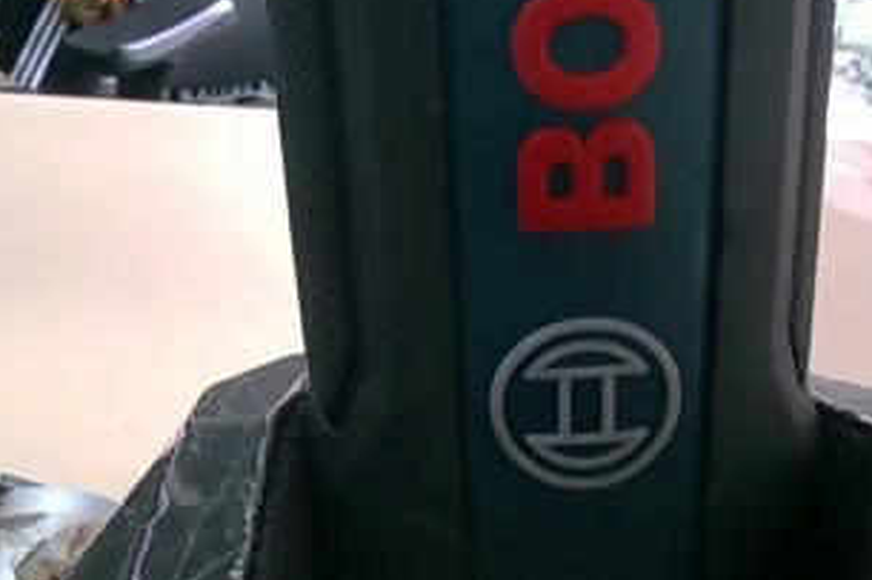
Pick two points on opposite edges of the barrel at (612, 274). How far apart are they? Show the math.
True size ~ 3.2 cm
Endpoints: (298, 274), (810, 274)
Size in pixels = 810 - 298 = 512 px
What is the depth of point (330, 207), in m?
0.067
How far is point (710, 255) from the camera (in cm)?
6.5
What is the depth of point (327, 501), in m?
0.077
